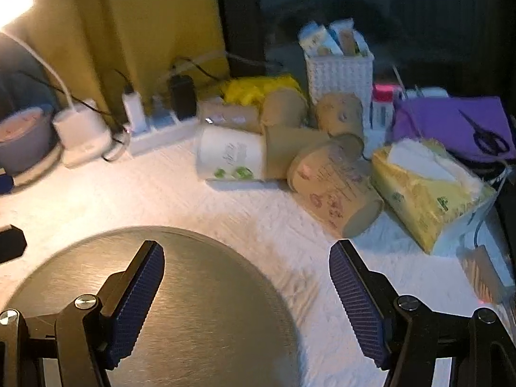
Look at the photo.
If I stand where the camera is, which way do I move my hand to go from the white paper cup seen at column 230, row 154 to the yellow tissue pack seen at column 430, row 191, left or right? Right
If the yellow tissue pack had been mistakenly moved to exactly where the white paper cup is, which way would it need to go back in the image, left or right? Right
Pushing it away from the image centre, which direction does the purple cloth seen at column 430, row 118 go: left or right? Right
